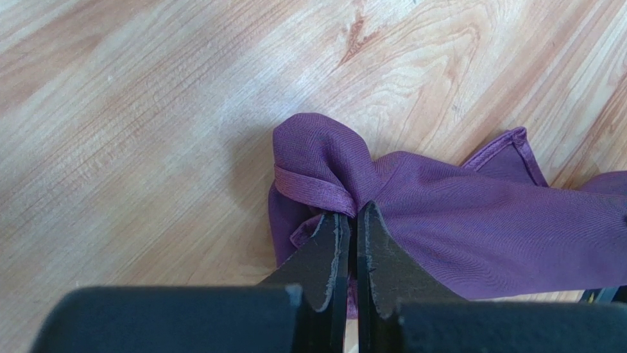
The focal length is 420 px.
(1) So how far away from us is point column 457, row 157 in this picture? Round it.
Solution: Roughly 0.20 m
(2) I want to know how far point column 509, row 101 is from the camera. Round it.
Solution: Roughly 0.21 m
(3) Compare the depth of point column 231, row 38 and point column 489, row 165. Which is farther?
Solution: Point column 489, row 165
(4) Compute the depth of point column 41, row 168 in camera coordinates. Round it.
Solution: Roughly 0.14 m
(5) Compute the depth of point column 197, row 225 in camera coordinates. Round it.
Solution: Roughly 0.16 m
